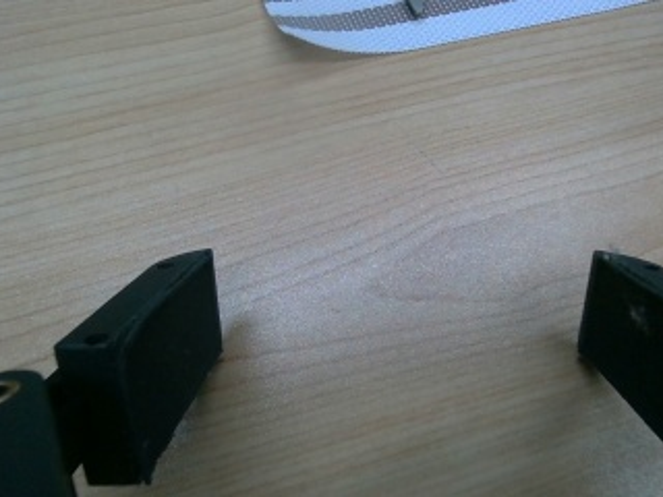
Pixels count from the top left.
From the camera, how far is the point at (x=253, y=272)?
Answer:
Around 4.5 inches.
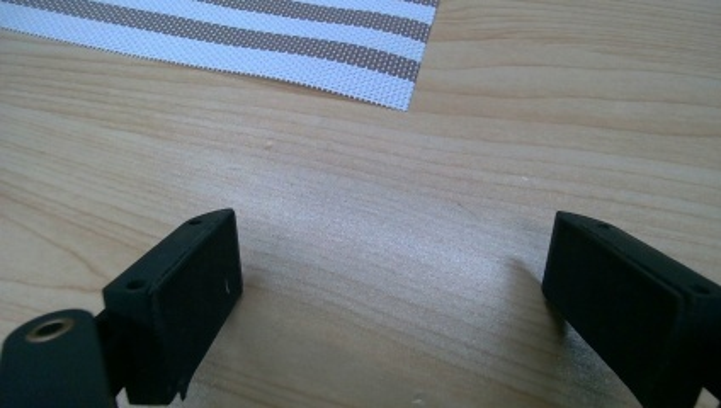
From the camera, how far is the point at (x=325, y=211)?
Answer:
Around 4.5 inches.
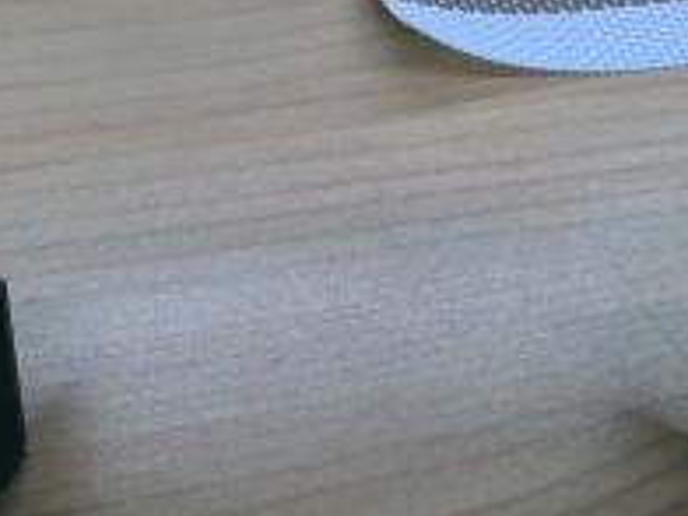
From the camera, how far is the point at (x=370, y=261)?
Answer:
Around 4.4 inches.
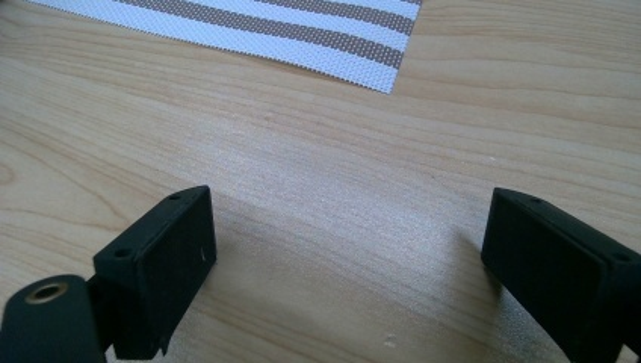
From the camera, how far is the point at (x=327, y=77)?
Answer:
Around 5.4 inches.
